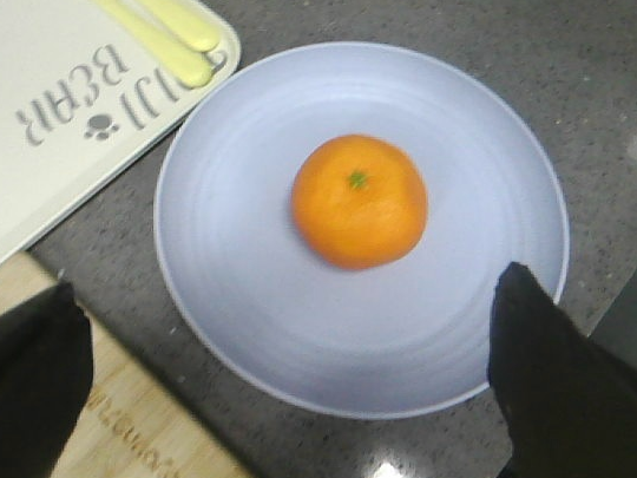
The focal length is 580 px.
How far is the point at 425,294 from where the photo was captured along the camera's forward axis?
323 mm

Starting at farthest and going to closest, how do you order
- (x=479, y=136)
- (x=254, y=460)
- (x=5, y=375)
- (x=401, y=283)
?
(x=479, y=136) > (x=401, y=283) > (x=254, y=460) > (x=5, y=375)

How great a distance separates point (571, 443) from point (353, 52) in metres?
0.31

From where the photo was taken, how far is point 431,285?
32.5 centimetres

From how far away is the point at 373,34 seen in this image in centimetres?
38.8

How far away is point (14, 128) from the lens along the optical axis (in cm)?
35.8

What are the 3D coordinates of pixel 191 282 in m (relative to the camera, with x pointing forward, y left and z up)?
(0.312, 0.068, -0.023)

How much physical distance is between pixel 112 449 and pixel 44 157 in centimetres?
17.7

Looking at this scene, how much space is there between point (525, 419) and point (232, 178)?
10.54 inches

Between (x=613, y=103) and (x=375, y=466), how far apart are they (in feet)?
0.88

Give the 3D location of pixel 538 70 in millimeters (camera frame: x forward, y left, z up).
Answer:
(381, -145, 111)

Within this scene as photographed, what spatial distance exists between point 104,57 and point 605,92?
32.9 cm

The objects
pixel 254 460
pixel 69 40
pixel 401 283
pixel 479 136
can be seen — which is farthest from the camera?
pixel 69 40

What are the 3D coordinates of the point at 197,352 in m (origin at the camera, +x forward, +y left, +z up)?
(0.318, 0.066, -0.061)

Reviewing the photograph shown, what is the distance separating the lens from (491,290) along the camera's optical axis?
0.32 m

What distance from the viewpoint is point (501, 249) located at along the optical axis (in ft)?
1.09

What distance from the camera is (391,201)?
0.28m

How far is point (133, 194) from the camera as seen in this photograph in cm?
34.3

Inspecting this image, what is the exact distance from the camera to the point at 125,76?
1.227 ft

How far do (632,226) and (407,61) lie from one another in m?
0.16

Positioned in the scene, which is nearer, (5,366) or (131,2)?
(5,366)

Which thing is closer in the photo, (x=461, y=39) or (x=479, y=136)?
(x=479, y=136)
